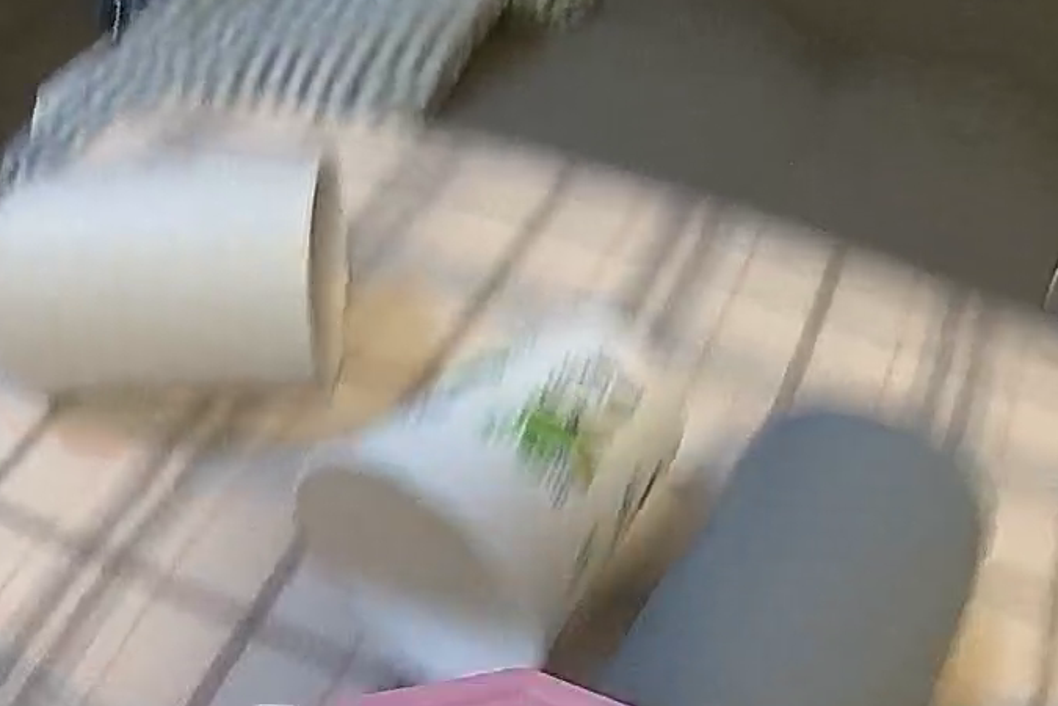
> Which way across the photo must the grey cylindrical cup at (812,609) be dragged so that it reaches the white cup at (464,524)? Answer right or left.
left
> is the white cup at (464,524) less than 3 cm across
No
